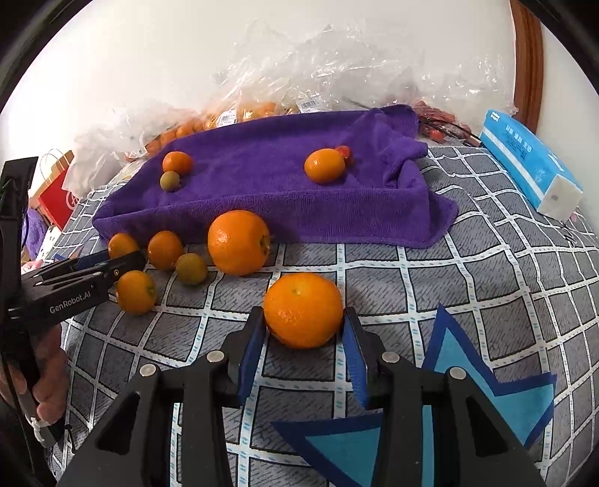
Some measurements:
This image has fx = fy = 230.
[request] Direction in the image for moving the towel near 262,187 to the round orange near 303,310? Answer up or down.
[reply] Down
[request] Does the large orange near 239,242 come in narrower than 0.017 meters?
[reply] No
[request] would the towel near 262,187 travel farther from the camera or closer to it on its way to the round orange near 303,310?
[reply] Closer
[request] Relative to where the towel near 262,187 is, is the large orange near 239,242 closer to the lens or farther from it?
[reply] Closer
